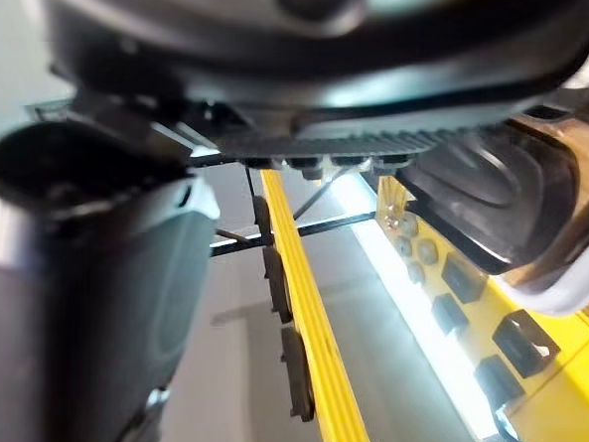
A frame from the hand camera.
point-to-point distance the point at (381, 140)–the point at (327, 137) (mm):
12
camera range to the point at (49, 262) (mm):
41
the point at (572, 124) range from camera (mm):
225
